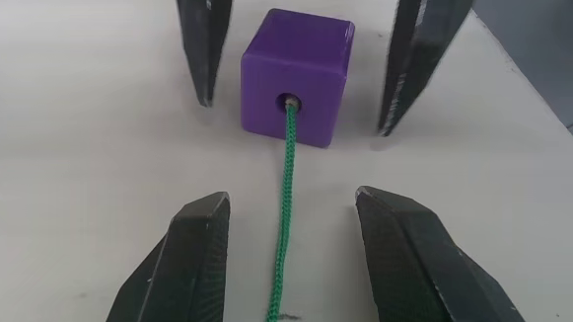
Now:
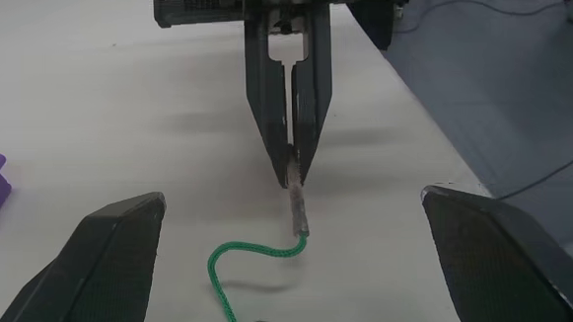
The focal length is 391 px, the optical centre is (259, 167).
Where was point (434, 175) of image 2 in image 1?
[510, 129]
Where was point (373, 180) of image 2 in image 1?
[433, 128]
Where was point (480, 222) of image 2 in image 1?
on the gripper
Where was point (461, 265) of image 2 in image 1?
on the gripper
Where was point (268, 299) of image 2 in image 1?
[297, 284]
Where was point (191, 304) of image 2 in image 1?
hidden
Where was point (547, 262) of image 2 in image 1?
on the gripper
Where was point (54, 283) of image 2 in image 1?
on the gripper
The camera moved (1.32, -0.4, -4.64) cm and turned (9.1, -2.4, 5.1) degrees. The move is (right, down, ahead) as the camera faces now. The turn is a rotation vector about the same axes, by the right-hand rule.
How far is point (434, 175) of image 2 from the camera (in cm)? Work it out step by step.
In image 1: (510, 129)
Lens distortion: small
Without the rotation = (510, 129) rotated by (-9.1, 2.4, -5.1) degrees = (530, 168)
Shift in x = 530 - 434 = 96 px
Pixels from centre = 530 - 259 = 271 px
Depth = (focal length * move right - pixels from centre * move ahead) / shift = (391 * 1.32 - 271 * (-4.64)) / 96 = (516.12 - (-1257.44)) / 96 = 1773.56 / 96 = 18.5 cm
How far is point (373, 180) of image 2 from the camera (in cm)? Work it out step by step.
In image 1: (433, 128)
Lens distortion: small
Without the rotation = (433, 128) rotated by (-9.1, 2.4, -5.1) degrees = (450, 174)
Shift in x = 450 - 373 = 77 px
Pixels from centre = 450 - 259 = 191 px
Depth = (focal length * move right - pixels from centre * move ahead) / shift = (391 * 1.32 - 191 * (-4.64)) / 77 = (516.12 - (-886.24)) / 77 = 1402.36 / 77 = 18.2 cm
